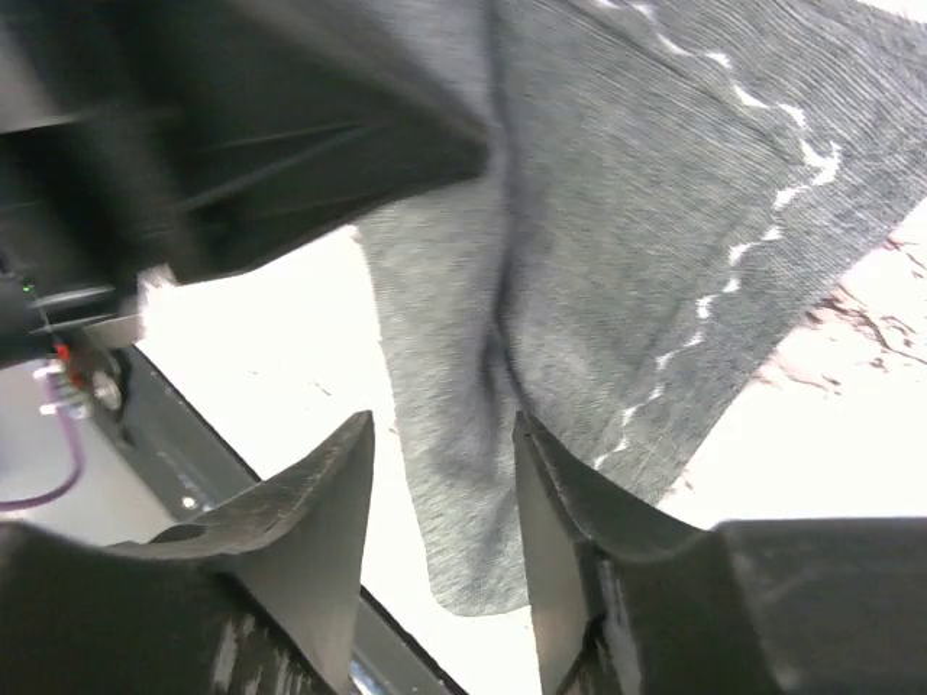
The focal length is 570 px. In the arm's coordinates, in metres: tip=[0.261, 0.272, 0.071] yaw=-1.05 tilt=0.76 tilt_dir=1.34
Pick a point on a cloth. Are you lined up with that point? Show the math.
Cloth: pixel (703, 158)
Going straight down, the gripper lands at: (540, 360)
Offset right in the picture ≈ 0.043 m
Offset up in the picture ≈ 0.065 m
Picture right, in the arm's axes = (cos(yaw), sin(yaw)) = (cos(-1.05), sin(-1.05)) = (0.498, -0.867)
Picture up, in the arm's axes = (-sin(yaw), cos(yaw)) = (0.867, 0.498)
Move = offset right * picture right + offset up * picture up = 0.043 * (0.498, -0.867) + 0.065 * (0.867, 0.498) = (0.078, -0.005) m
Goal = tip + move = (0.261, 0.272) + (0.078, -0.005) = (0.339, 0.267) m
Length of the move = sqrt(0.078^2 + (-0.005)^2) = 0.078 m
Lined up (within 0.02 m)? 0.078 >= 0.02, so no
